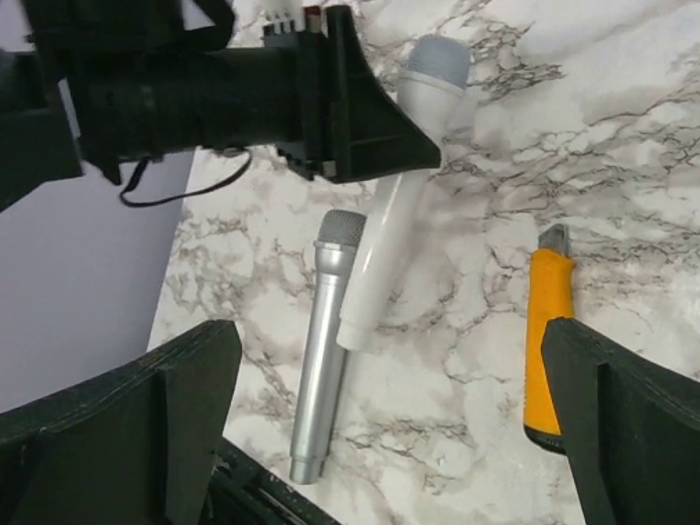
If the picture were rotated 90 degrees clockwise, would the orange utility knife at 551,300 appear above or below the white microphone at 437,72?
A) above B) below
B) below
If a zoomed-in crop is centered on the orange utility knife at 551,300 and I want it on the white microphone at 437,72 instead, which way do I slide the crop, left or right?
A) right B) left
B) left
